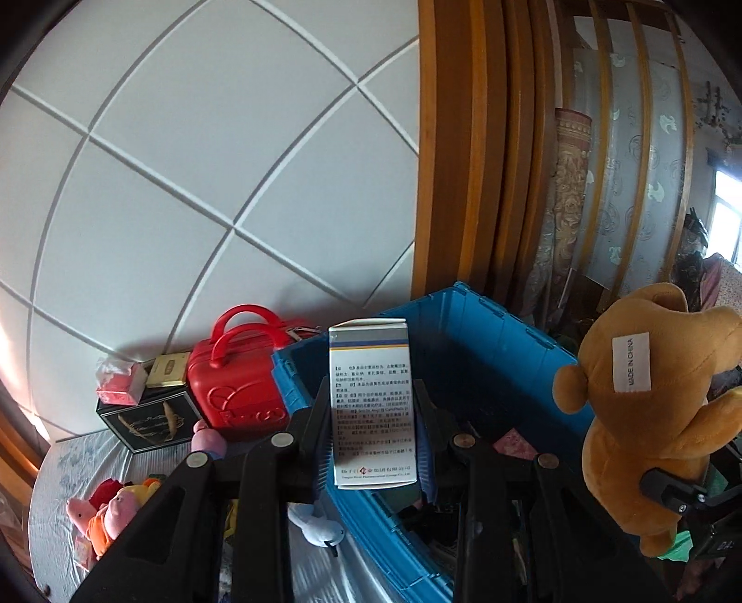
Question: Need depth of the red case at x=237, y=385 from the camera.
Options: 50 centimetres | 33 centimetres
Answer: 50 centimetres

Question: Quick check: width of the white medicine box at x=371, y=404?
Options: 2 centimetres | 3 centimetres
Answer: 3 centimetres

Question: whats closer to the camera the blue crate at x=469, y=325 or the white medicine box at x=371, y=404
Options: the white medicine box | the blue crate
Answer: the white medicine box

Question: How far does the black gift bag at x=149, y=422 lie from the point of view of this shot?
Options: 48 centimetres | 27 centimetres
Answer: 48 centimetres

